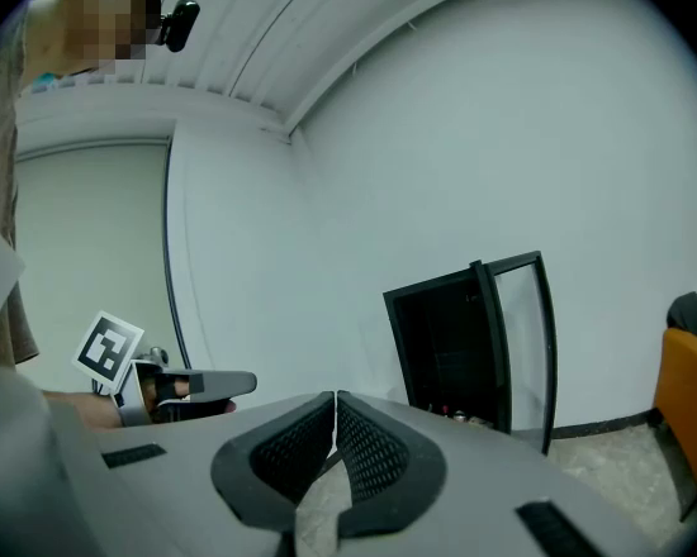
Q1. Range to pixel (416, 231)?
A1. 41.1 in

Q2. Estimate the distance that separates the fridge @ (454, 341) and pixel (275, 134).
A2. 83.7 in

Q3. checking depth order, pixel (303, 118) or the fridge @ (454, 341) nearer the camera?
A3. the fridge @ (454, 341)

Q4. Give the depth of pixel (288, 338) relative to the camera.
A4. 41.7 in

Q5. Pixel (288, 338) to pixel (483, 289), how far?
A5. 38.9 in

